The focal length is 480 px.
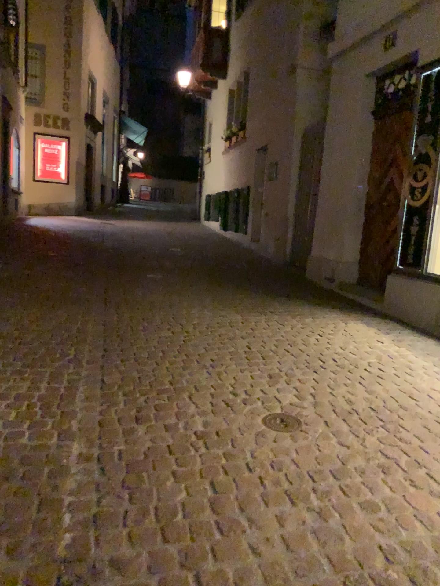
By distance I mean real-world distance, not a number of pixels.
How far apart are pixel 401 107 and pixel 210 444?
12.8 ft

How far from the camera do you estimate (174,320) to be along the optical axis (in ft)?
13.5

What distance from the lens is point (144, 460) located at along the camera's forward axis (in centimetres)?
207

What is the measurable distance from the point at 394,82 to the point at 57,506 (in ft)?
15.5

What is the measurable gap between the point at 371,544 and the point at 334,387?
132cm

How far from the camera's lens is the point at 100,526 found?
5.48ft

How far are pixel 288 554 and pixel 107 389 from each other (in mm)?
1484

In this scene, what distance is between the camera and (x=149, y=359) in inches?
127

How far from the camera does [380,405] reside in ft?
8.82

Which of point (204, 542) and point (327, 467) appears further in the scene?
point (327, 467)

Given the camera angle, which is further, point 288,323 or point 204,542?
point 288,323

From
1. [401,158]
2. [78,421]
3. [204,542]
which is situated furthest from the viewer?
[401,158]

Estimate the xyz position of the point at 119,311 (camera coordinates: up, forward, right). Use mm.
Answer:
(-220, 4301, -888)

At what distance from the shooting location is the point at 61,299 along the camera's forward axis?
14.8 feet

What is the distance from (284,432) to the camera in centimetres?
233

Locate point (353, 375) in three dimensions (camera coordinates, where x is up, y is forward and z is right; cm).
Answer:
(-57, 310, 86)

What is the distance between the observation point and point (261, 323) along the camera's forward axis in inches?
164

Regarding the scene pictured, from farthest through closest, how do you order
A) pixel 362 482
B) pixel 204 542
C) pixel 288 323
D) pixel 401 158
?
pixel 401 158 > pixel 288 323 > pixel 362 482 > pixel 204 542

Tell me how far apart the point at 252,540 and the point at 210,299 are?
330cm

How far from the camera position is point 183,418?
2.44 m

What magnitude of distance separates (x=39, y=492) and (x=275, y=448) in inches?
39.4

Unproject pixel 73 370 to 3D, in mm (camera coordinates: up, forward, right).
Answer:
(-516, 2963, -892)
